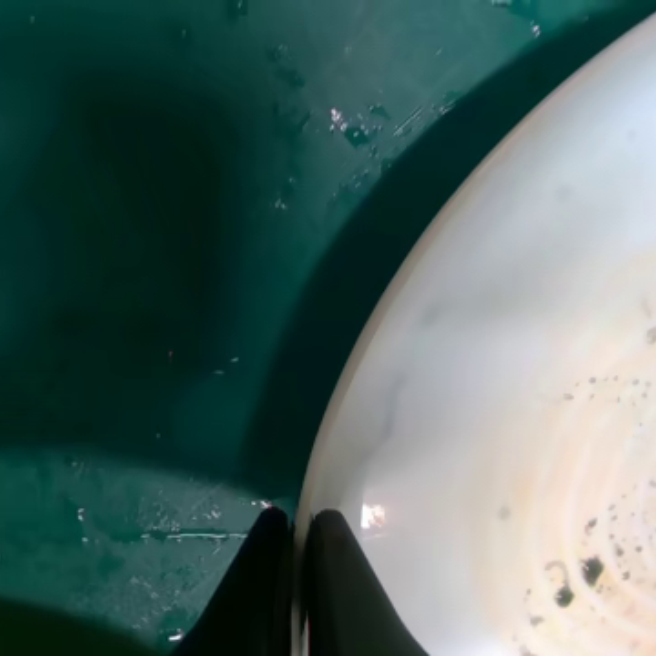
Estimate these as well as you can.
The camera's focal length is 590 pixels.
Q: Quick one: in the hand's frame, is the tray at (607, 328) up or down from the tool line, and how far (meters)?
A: 0.024 m up
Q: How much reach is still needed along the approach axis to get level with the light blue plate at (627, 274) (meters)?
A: 0.030 m
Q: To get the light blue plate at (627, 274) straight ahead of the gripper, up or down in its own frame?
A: up
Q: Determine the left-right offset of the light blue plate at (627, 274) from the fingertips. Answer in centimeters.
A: 6.0 cm right
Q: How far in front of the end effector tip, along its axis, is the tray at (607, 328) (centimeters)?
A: 2.8 cm
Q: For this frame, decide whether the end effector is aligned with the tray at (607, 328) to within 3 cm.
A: no
